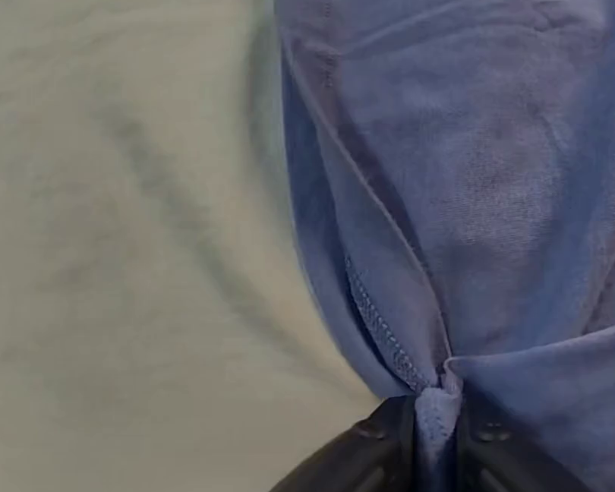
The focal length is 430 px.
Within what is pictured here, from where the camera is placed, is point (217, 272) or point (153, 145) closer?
point (217, 272)

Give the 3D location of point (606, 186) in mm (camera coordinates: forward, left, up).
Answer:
(100, -83, 17)

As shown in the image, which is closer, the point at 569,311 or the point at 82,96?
the point at 569,311

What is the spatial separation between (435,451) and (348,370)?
0.103ft

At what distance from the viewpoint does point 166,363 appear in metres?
0.121

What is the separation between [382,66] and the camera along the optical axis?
0.441ft

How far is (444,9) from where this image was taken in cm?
13.4

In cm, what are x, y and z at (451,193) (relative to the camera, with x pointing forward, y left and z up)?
(11.7, -4.1, 1.5)

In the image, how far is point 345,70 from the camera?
0.451 feet

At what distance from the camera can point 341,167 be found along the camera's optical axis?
5.03 inches

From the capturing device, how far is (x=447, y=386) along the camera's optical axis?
0.098m

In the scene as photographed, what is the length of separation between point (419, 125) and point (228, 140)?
6.2 cm

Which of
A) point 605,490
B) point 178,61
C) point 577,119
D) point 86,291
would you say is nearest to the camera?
point 605,490

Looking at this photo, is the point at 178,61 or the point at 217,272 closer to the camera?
the point at 217,272

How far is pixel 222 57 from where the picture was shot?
15.5 centimetres

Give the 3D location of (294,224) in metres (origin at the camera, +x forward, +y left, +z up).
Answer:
(0.128, 0.004, 0.006)

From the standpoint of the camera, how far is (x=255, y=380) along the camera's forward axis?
0.114m

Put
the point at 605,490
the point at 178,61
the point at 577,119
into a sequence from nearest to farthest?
the point at 605,490, the point at 577,119, the point at 178,61

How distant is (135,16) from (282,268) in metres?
0.154

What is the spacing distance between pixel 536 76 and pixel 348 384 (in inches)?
4.41

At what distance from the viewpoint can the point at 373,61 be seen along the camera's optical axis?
0.446 ft

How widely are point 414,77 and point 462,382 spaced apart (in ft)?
0.313

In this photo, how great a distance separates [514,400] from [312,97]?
110 mm
